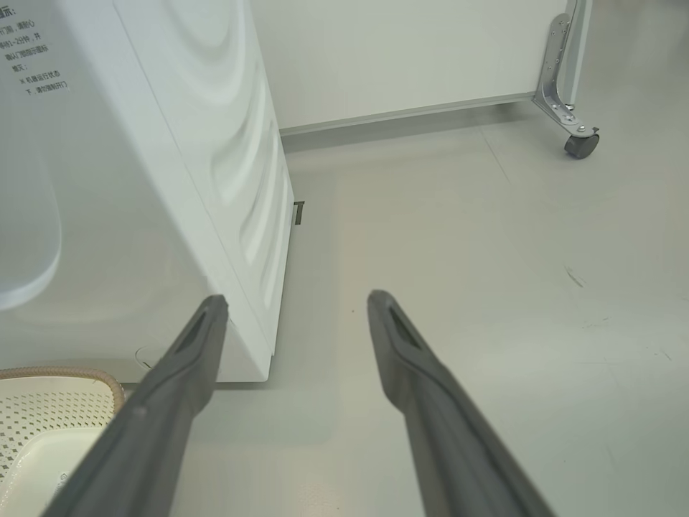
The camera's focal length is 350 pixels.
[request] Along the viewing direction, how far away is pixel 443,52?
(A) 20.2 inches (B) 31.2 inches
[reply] B
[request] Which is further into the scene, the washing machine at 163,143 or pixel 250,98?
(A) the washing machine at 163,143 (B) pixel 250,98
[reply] B
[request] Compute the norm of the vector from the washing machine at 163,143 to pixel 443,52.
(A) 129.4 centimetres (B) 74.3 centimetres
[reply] B
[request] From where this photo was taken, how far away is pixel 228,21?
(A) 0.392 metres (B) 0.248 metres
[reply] A
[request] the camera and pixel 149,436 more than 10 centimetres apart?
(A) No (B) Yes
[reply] A
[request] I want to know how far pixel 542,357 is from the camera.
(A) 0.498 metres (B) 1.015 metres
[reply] A
